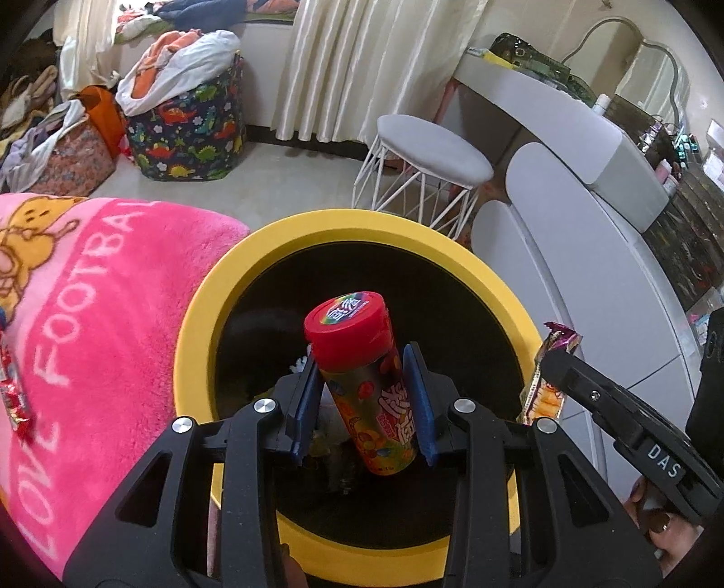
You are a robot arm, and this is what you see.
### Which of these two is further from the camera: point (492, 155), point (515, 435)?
Point (492, 155).

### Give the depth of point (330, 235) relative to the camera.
216 mm.

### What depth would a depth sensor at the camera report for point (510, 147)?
1114 mm.

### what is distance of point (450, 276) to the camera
249 mm.

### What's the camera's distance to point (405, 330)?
306 mm.

